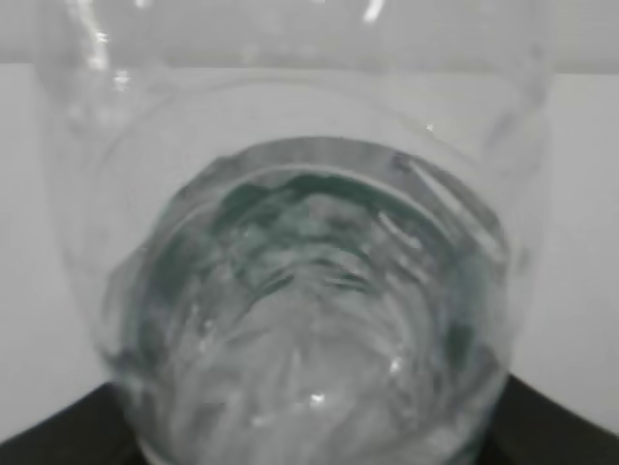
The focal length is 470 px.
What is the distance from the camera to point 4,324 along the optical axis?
18.9 centimetres

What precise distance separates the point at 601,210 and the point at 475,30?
19.0 cm

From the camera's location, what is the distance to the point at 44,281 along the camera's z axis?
20.7 centimetres

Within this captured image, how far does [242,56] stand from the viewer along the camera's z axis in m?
0.39

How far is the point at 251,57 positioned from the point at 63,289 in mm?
252

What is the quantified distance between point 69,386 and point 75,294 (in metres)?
0.05

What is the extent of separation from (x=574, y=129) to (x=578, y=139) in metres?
0.01

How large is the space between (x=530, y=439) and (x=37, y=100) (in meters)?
0.39

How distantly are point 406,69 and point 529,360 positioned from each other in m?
0.27

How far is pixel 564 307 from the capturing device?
0.581 feet

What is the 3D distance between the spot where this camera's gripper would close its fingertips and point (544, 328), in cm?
9.8

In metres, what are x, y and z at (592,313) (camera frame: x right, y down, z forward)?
(0.102, 0.036, 0.174)

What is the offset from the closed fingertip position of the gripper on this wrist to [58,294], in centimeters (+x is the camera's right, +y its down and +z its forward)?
(-10.5, 0.8, 7.9)

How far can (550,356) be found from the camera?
16.1cm

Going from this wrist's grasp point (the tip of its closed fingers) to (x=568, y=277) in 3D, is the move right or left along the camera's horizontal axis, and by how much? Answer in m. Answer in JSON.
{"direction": "right", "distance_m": 0.102}

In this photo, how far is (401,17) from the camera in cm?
36.2

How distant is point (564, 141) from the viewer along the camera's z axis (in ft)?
0.88

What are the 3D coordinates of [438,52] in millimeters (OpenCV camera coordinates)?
(97, -124, 365)

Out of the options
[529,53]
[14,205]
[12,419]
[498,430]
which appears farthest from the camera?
[529,53]

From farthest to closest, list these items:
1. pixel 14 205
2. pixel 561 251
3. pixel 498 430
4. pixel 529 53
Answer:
1. pixel 529 53
2. pixel 14 205
3. pixel 561 251
4. pixel 498 430

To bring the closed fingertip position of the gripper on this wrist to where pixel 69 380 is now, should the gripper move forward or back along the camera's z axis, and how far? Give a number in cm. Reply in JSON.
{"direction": "forward", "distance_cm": 4.6}

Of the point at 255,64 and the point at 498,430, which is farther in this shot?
the point at 255,64

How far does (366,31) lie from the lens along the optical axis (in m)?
0.37

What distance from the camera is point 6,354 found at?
177 millimetres

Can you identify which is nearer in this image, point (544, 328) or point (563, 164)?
point (544, 328)

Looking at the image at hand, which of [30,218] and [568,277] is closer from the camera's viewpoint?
[568,277]

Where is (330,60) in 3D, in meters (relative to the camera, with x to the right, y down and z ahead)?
(0.015, -0.124, 0.382)
